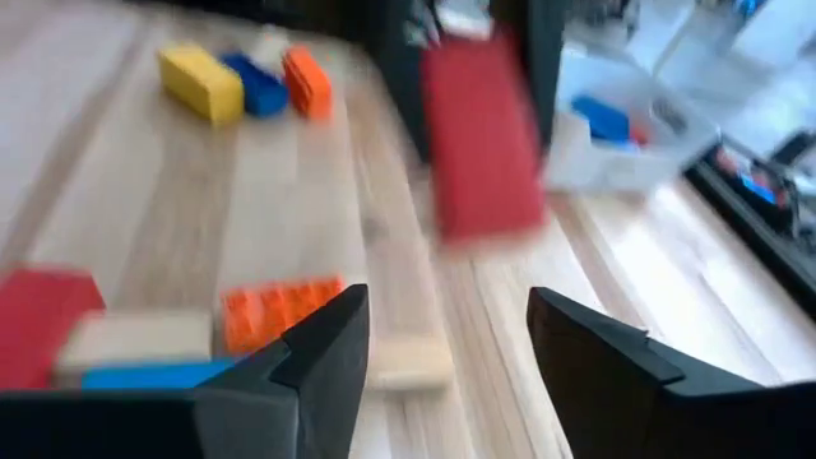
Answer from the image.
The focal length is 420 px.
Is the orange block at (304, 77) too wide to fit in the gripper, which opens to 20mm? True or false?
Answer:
True
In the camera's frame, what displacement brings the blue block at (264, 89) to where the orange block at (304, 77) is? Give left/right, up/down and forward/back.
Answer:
Right 29mm / up 15mm / forward 12mm
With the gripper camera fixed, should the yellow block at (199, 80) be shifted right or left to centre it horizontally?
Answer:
Right
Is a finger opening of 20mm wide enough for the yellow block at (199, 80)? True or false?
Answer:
False
